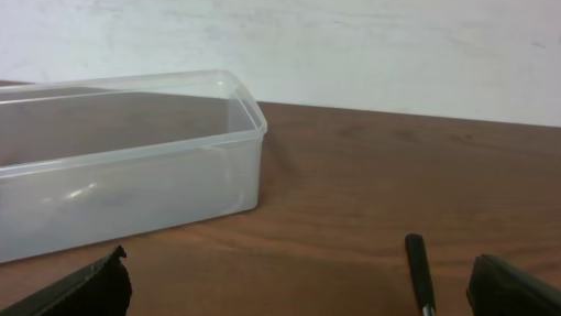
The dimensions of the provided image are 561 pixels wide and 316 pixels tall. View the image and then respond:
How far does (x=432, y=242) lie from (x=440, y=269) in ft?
0.111

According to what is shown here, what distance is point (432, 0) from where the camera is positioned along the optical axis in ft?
1.623

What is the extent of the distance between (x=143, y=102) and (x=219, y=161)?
16.2 cm

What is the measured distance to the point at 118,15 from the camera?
1.919ft

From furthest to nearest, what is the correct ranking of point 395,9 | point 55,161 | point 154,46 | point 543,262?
1. point 154,46
2. point 395,9
3. point 543,262
4. point 55,161

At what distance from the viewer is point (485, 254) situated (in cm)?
33.1

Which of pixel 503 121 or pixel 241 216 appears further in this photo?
pixel 503 121

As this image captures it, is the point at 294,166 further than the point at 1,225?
Yes

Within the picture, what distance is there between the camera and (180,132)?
1.526 ft

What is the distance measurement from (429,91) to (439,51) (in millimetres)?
66

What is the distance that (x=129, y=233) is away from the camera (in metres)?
0.351

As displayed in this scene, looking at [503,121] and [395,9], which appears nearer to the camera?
[395,9]

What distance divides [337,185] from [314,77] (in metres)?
0.229

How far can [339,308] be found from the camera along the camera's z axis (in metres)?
0.283

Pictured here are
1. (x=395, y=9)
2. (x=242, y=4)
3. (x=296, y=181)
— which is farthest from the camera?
(x=242, y=4)

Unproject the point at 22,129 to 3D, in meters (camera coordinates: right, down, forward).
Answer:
(-0.281, -0.031, 0.399)

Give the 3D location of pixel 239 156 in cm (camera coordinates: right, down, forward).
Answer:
(-3.8, -0.1, 33.3)

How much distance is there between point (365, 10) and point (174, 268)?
16.96 inches

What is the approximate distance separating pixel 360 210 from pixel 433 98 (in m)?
0.291

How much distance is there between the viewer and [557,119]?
554 mm

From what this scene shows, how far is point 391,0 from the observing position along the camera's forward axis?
50.4cm

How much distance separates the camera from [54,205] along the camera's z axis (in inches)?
11.82

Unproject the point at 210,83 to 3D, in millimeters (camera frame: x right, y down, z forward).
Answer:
(-86, -93, 446)
